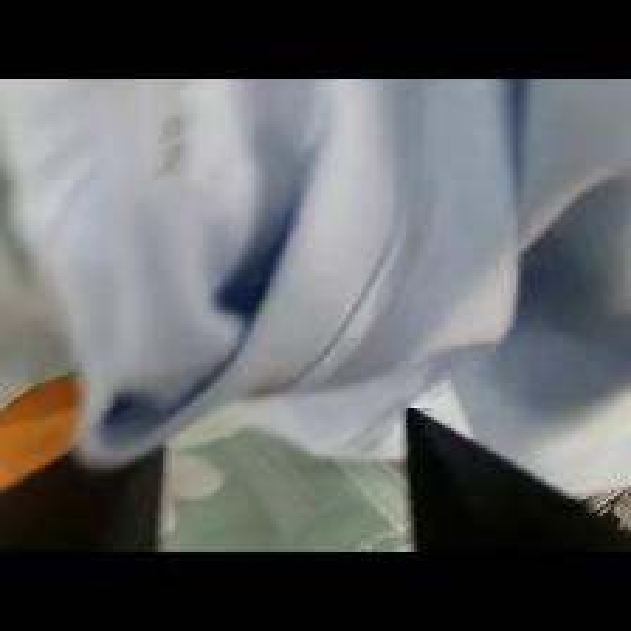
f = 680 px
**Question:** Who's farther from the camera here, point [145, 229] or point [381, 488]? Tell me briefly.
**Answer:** When point [145, 229] and point [381, 488] are compared by camera distance, the farther is point [381, 488].

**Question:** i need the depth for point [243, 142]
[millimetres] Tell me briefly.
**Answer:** The depth of point [243, 142] is 151 millimetres.

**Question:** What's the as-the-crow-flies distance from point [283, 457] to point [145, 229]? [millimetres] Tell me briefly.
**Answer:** The vector from point [283, 457] to point [145, 229] has a length of 103 millimetres.

